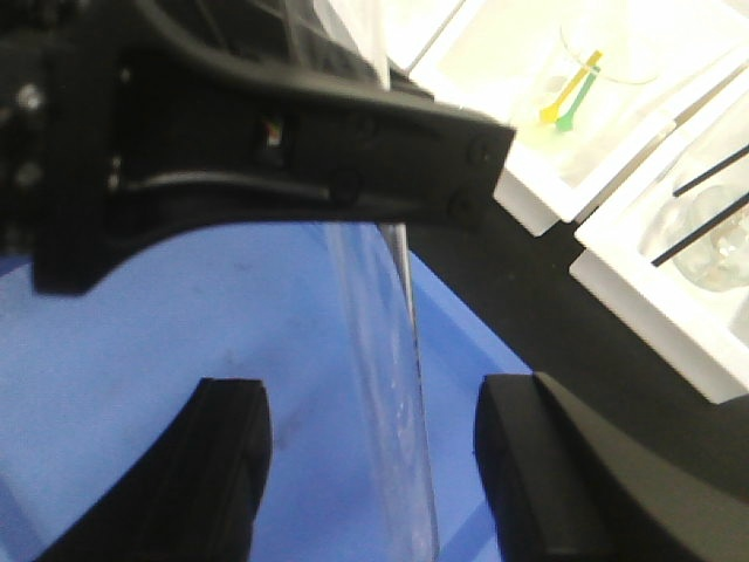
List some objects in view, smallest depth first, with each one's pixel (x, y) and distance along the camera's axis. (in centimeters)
- blue mat: [89, 383], 31.6 cm
- white plastic tray: [703, 334], 35.7 cm
- black stick: [725, 216], 37.5 cm
- clear glass container: [719, 261], 41.3 cm
- yellow plastic spoon: [549, 115], 45.2 cm
- green plastic spoon: [564, 123], 45.3 cm
- white plastic tray: [490, 53], 46.1 cm

